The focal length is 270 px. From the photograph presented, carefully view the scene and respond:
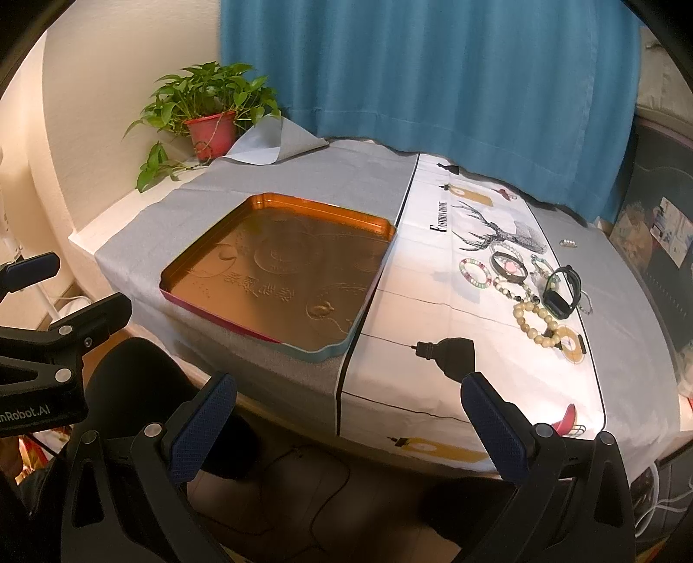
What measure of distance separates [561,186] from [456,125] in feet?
1.080

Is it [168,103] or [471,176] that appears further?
[471,176]

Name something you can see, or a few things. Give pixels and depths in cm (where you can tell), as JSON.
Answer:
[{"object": "floor", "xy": [320, 480], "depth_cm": 55.3}, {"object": "dark bangle", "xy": [509, 266]}, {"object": "pastel bead bracelet", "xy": [475, 273]}, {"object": "empty orange metal tray", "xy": [276, 203], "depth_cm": 43.1}, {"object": "red pot", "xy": [212, 131], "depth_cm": 52.9}, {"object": "cream bead bracelet", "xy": [535, 322]}]

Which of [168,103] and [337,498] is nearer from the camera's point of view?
[168,103]

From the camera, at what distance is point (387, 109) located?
61.0 centimetres

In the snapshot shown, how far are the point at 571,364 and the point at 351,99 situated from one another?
30.87 inches

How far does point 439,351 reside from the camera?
24.6cm

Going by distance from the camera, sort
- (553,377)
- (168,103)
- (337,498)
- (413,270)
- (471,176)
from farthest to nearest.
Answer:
(471,176)
(337,498)
(168,103)
(413,270)
(553,377)

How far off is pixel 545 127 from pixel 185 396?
883 mm

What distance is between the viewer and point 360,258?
1.116 ft

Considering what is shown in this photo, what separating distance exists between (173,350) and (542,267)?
2.120ft

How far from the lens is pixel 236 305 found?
0.274 meters

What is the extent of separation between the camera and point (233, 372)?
30.7 centimetres

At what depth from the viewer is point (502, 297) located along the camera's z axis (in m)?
0.306

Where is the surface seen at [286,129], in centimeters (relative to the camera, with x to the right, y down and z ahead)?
(-15.1, -40.3, 55.8)

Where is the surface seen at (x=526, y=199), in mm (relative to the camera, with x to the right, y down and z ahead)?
(498, -259, 588)

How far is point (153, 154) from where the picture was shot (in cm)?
51.4

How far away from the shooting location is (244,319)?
0.859 ft
